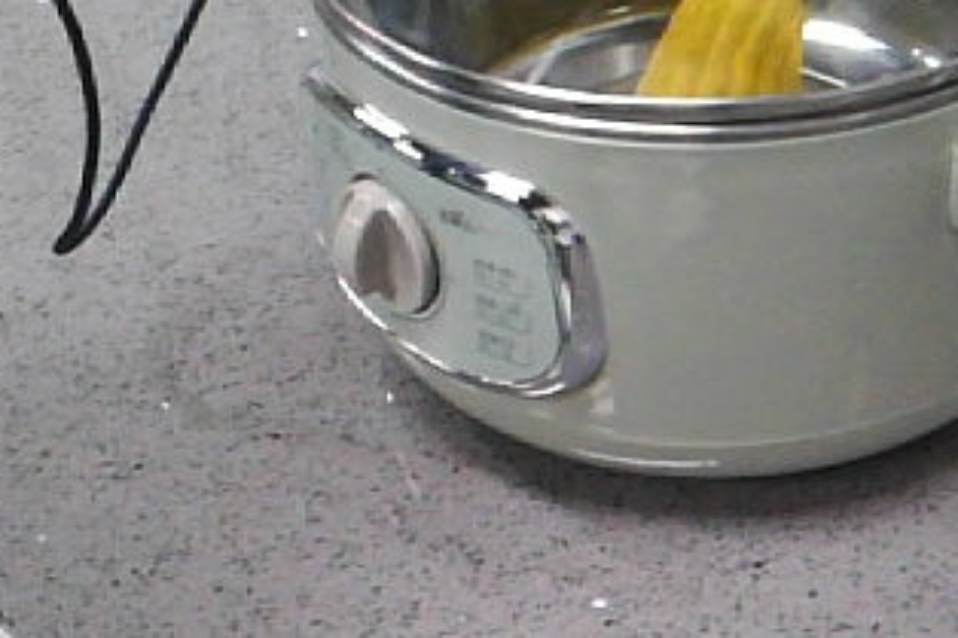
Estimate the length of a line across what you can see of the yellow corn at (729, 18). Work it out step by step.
Physical size ≈ 4.3 cm
Edge pixels: (669, 18), (803, 18)
Size in pixels = 803 - 669 = 134 px
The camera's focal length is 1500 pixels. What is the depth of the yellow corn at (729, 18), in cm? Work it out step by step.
Distance from the camera = focal length · physical size / size in pixels = 1500 · 4.3 / 134 = 48.1 cm
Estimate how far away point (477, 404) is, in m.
0.428
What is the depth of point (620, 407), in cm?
40.5
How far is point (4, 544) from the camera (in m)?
0.448
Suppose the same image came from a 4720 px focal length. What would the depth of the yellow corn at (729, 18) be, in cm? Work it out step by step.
Distance from the camera = focal length · physical size / size in pixels = 4720 · 4.3 / 134 = 151.5 cm
